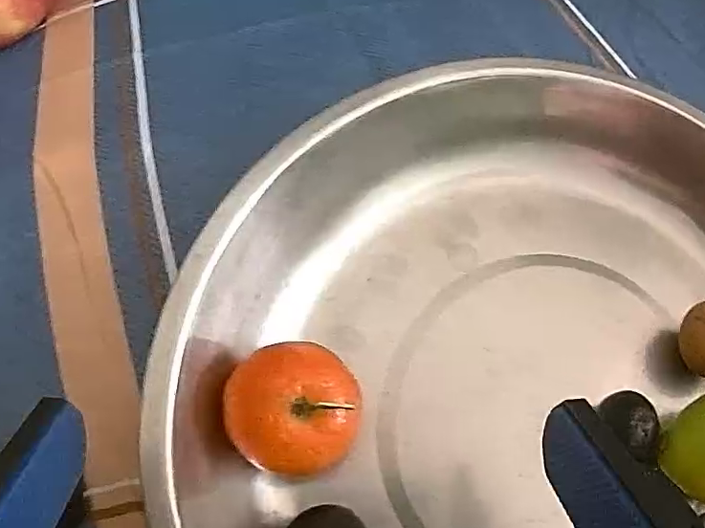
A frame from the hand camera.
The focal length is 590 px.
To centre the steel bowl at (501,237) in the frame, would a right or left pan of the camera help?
right
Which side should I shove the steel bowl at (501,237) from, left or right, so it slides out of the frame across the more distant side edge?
right
